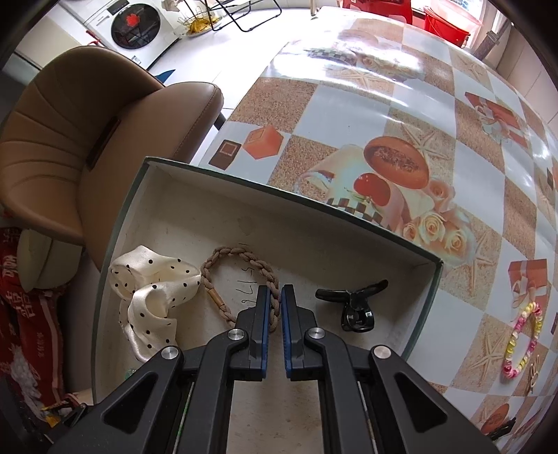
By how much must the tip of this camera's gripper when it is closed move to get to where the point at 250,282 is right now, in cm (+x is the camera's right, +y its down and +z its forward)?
(-1.5, -0.9, 0.5)

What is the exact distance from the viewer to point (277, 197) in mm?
112

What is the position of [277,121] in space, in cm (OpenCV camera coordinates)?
(0.4, -9.5, 15.6)

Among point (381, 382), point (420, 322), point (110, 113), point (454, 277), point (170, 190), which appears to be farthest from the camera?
point (110, 113)

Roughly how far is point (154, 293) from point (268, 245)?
0.245 feet

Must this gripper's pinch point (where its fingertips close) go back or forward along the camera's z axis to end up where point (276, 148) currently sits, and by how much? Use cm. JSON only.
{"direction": "forward", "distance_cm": 2.3}

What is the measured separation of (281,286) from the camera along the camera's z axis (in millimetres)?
130

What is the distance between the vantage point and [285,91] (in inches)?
6.27

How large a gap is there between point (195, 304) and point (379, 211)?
14.2cm

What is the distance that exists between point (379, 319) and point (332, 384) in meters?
0.079

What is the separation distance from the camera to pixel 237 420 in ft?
0.395

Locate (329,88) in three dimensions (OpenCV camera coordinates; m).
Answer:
(0.049, -0.131, 0.150)

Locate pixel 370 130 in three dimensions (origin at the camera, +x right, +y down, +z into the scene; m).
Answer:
(0.075, -0.083, 0.137)

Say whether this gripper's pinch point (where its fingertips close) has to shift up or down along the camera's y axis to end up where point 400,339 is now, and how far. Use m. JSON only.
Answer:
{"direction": "down", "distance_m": 0.018}

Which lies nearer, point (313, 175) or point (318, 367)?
point (318, 367)

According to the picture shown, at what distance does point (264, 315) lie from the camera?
93 mm

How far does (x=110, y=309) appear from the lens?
146 mm

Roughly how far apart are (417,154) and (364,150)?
0.143 ft

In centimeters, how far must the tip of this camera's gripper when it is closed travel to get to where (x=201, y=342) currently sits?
6.6

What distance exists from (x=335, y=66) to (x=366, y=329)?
22.1cm

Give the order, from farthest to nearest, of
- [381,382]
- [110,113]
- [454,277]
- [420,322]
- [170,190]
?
[110,113]
[170,190]
[454,277]
[420,322]
[381,382]

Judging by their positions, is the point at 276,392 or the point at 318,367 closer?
the point at 318,367

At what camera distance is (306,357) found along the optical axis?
0.070 m

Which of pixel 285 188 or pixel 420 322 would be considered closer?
pixel 420 322

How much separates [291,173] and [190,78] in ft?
4.665

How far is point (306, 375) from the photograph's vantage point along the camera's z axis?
67 mm

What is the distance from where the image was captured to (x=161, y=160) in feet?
0.436
